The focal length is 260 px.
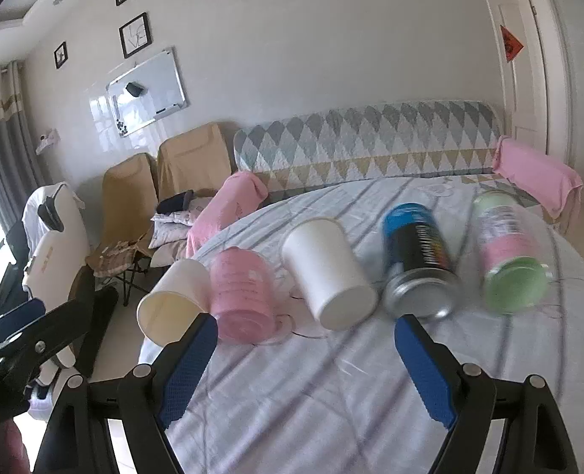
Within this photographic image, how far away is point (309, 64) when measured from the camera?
1.193 metres

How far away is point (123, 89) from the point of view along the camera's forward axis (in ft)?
4.136

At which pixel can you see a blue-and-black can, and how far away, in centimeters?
(420,264), 17.0 centimeters

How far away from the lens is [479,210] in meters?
0.219

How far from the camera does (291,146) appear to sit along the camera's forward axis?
1269 mm

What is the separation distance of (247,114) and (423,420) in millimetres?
1523

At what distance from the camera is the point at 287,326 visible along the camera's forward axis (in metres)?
0.224

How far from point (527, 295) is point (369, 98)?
4.614ft

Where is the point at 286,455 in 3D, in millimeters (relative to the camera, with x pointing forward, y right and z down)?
(122, -5, 138)

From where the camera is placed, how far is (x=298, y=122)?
1.285 m

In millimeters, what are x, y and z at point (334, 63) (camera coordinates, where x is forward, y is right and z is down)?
(1176, 215, -943)

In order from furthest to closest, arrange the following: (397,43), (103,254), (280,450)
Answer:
(103,254), (397,43), (280,450)

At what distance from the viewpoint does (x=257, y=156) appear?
1296 millimetres

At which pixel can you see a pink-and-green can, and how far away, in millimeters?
(509, 255), 145 millimeters

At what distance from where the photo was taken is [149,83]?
125.3cm

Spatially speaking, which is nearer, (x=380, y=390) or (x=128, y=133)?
(x=380, y=390)

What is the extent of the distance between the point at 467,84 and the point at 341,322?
1713mm

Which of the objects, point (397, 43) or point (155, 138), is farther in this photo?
point (155, 138)

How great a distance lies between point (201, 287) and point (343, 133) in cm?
119.3
